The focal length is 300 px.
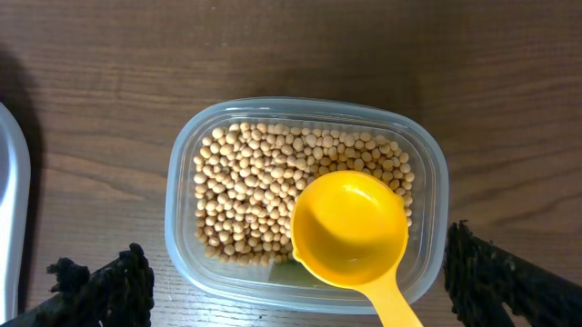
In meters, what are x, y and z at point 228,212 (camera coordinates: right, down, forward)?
(-0.039, 0.033, 0.194)

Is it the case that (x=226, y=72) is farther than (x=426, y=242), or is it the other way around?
(x=226, y=72)

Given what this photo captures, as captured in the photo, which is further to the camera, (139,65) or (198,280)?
(139,65)

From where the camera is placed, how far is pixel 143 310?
0.303 ft

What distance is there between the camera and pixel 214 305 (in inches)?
9.60

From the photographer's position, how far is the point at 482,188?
23.3cm

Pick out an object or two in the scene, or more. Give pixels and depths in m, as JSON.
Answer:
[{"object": "empty yellow scoop", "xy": [350, 230], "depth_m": 0.176}]

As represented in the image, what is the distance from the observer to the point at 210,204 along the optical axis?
0.616 ft

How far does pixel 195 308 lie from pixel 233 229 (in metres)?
0.102

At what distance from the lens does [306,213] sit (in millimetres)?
175

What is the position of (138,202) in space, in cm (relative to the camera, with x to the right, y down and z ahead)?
(-12.6, 3.4, 24.8)

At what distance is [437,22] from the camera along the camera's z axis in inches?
9.31

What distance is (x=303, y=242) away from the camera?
173 millimetres

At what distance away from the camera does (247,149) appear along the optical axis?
0.188 meters

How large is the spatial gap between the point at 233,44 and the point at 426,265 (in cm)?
21.4

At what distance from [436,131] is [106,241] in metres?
0.288

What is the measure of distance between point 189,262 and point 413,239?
0.133 meters
